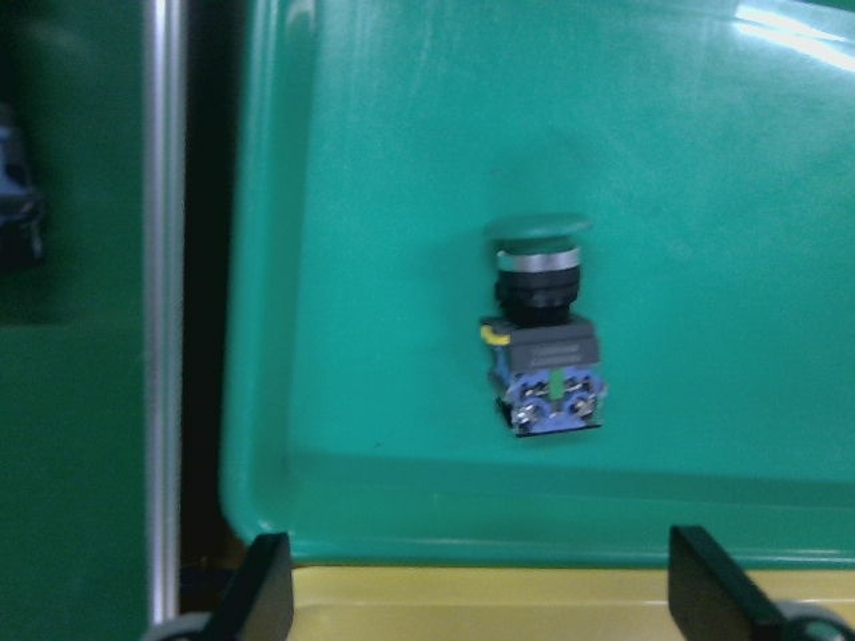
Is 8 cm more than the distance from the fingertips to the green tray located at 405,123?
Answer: No.
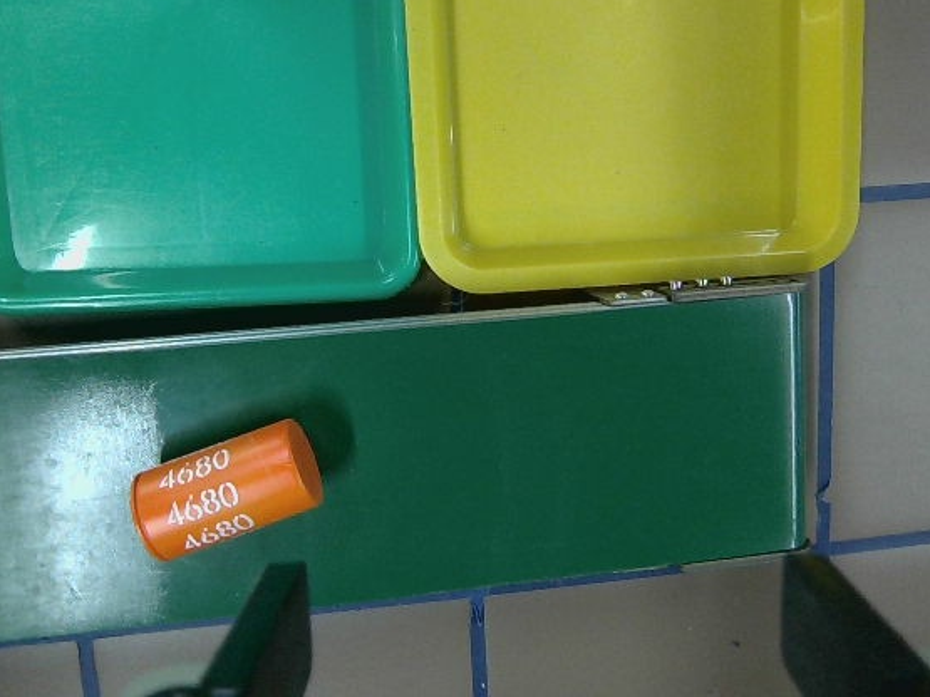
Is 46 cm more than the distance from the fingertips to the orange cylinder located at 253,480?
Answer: Yes.
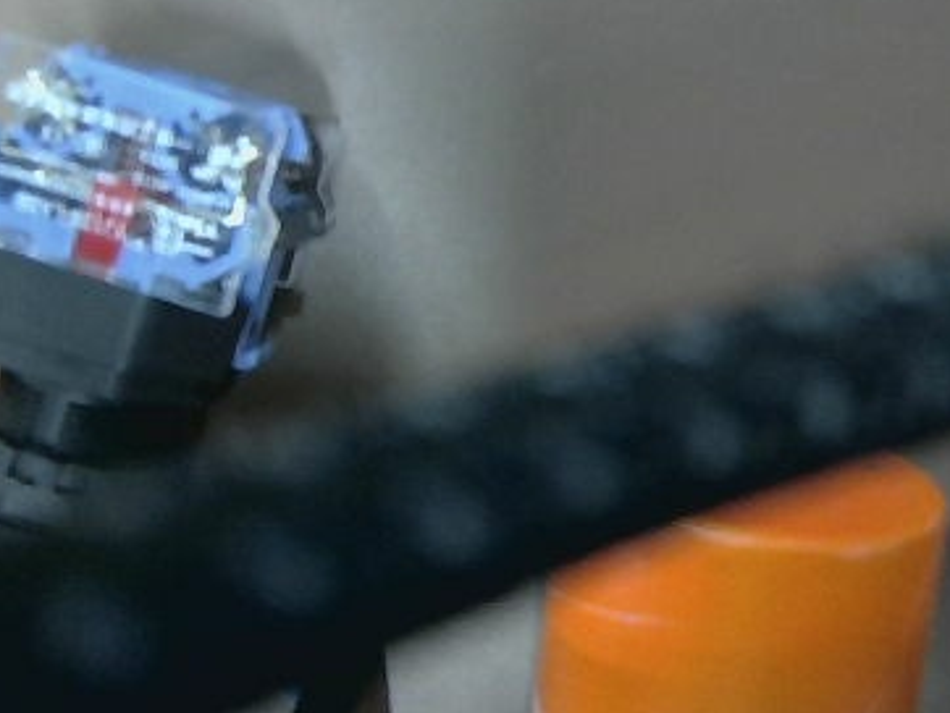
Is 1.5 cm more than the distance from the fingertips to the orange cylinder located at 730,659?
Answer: No.
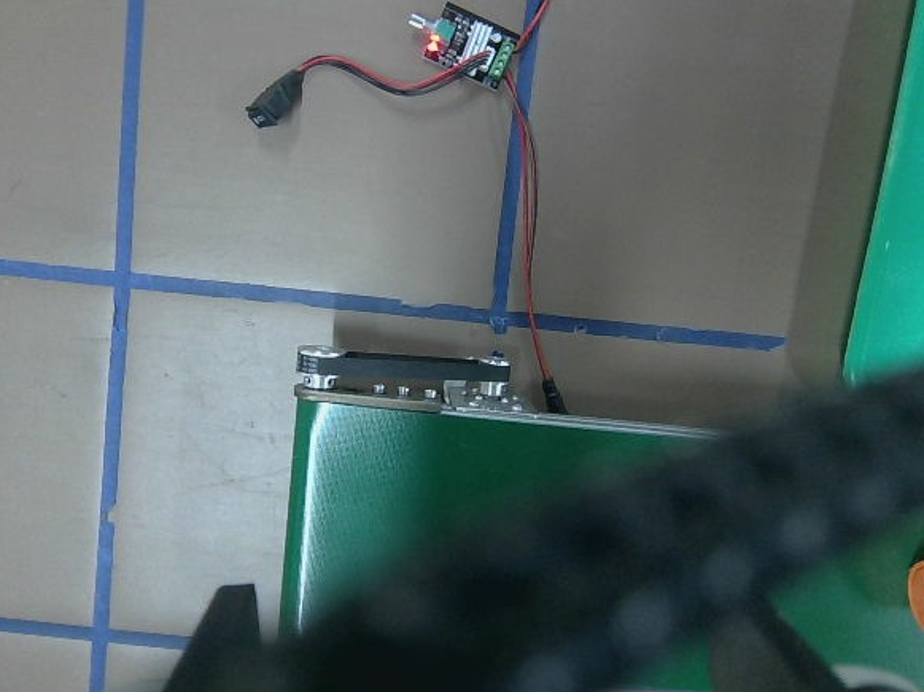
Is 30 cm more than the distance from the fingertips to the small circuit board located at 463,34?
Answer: No.
